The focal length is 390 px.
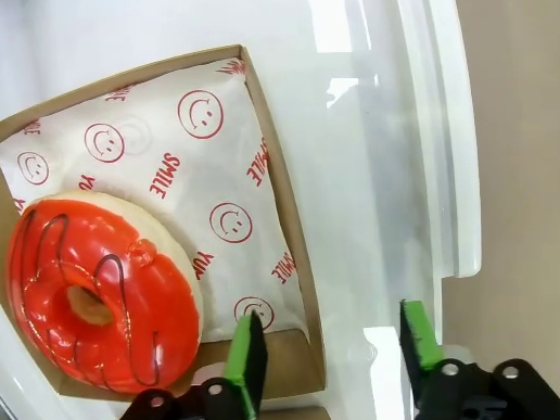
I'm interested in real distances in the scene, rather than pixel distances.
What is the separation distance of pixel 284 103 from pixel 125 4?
0.073 meters

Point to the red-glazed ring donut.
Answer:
[103, 290]

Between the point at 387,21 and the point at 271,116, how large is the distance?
5.3 centimetres

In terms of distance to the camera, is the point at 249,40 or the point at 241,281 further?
the point at 241,281

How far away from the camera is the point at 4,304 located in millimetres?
152

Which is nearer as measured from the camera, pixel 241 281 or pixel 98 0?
pixel 98 0

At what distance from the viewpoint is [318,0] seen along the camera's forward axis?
123 mm

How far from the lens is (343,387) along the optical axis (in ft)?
0.603

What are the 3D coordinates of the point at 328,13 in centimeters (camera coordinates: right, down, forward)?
(1.6, -6.8, 12.4)

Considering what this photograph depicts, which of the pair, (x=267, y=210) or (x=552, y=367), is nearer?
(x=267, y=210)

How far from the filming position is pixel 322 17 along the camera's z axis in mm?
125

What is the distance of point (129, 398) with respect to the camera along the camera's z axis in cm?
16.0

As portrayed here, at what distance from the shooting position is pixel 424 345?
0.112 meters

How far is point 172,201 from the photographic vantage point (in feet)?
0.512

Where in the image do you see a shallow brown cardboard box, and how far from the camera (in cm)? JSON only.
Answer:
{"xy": [288, 220], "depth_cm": 15.1}

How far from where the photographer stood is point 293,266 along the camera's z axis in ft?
0.525

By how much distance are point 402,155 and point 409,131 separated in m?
0.011

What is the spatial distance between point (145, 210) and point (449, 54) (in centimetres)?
12.9

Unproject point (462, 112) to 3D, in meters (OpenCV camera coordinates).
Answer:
(0.058, -0.031, 0.114)
